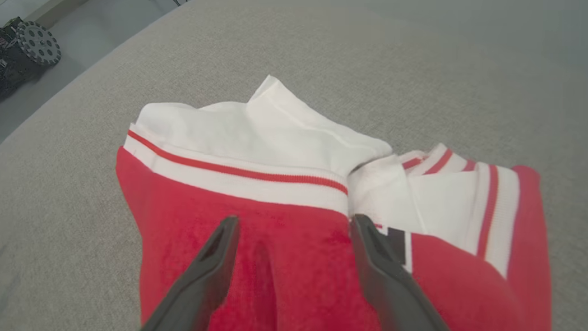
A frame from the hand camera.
I'd like the distance from the camera to the spot at (166,44). (in m) Round it. Number only.
0.34
What is the depth value of the spot at (121,234) in m? Round it. Number only.
0.18
depth from camera for the spot at (494,207)
(in m) Round it. Number only.
0.12
how much deeper in the frame is the spot at (314,32) than the spot at (249,172)
(in m) Round it. Number only.
0.15
Find the distance between the spot at (125,170) and the camera. (in m) Round it. Number only.
0.17
Report the depth value at the spot at (112,230). (in m) Round it. Number only.
0.18
